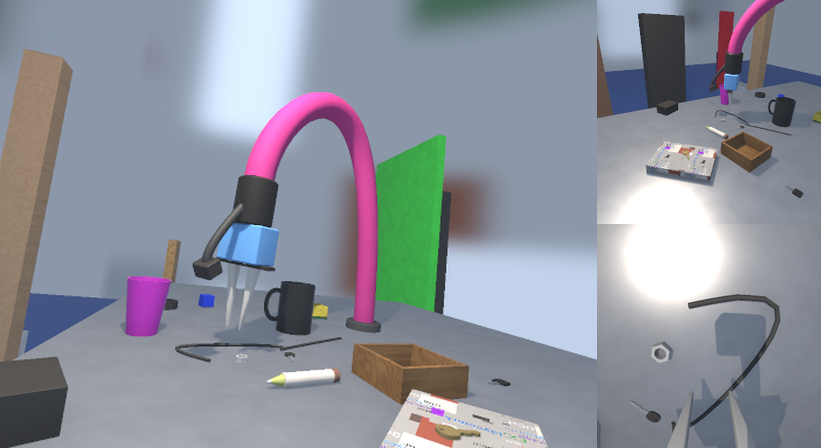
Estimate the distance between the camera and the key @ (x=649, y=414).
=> Maybe 15.3 cm.
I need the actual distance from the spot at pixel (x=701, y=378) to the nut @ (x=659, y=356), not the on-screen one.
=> 4.7 cm
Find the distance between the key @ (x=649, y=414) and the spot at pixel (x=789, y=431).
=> I'd say 22.0 cm.
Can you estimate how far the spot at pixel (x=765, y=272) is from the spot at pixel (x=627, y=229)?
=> Roughly 12.6 cm in a straight line.
